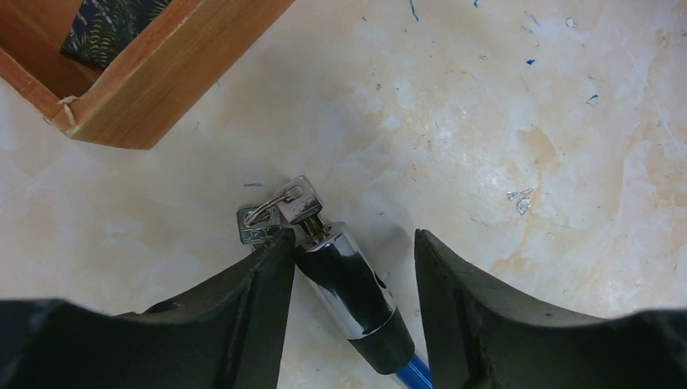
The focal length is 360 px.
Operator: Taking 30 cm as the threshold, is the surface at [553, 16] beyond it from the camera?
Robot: No.
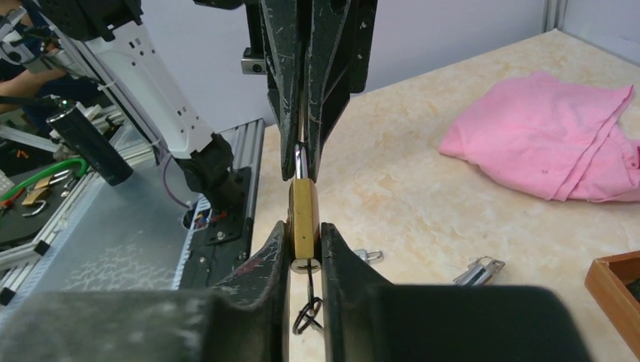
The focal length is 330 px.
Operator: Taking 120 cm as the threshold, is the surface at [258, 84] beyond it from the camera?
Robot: No.
